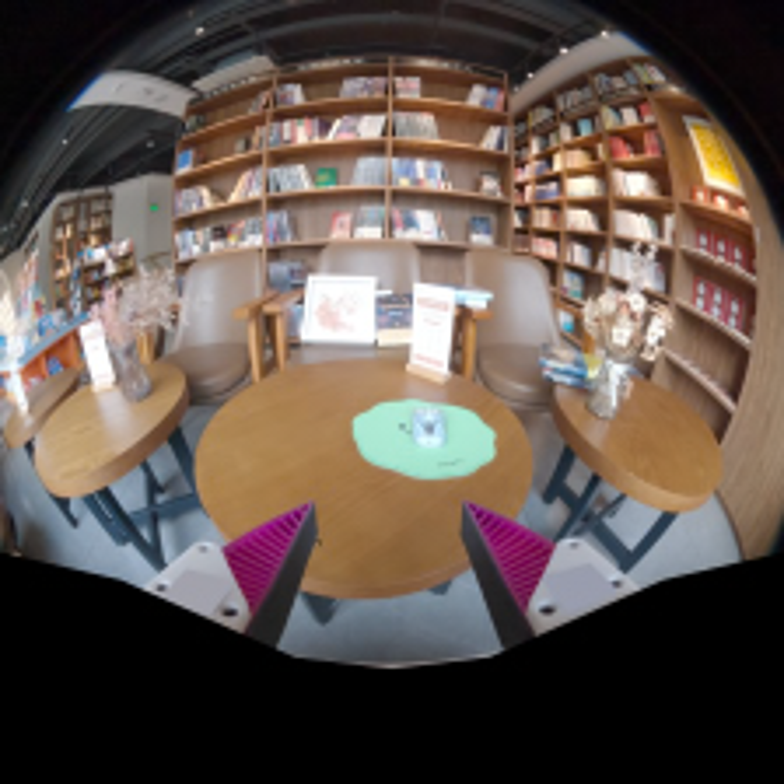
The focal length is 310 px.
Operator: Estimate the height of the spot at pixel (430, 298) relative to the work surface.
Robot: 18.7 cm.
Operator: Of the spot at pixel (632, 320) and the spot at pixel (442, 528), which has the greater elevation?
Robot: The spot at pixel (632, 320).
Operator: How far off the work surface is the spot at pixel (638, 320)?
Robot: 24.9 cm.
